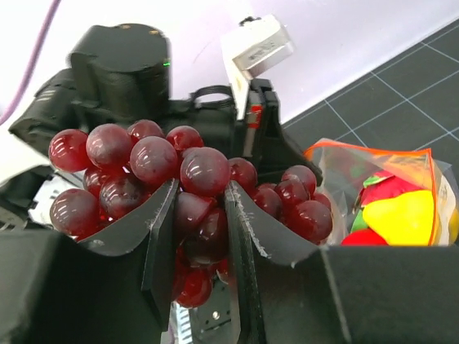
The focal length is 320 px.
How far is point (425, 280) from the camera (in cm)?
3.1
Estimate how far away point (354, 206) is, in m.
0.46
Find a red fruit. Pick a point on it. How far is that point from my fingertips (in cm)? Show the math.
Where the fingertips would meet: at (201, 186), depth ≈ 14.9 cm
Red fruit: at (67, 152), depth ≈ 15.1 cm
Forward = object depth - fingertip depth = 15.1 - 14.9 = 0.2 cm
Right of the fingertips ≈ -6.4 cm
Down from the fingertips ≈ -1.6 cm
Distance = sqrt(forward^2 + right^2 + down^2) = sqrt(0.2^2 + (-6.4)^2 + (-1.6)^2) = 6.6 cm
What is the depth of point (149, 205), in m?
0.10
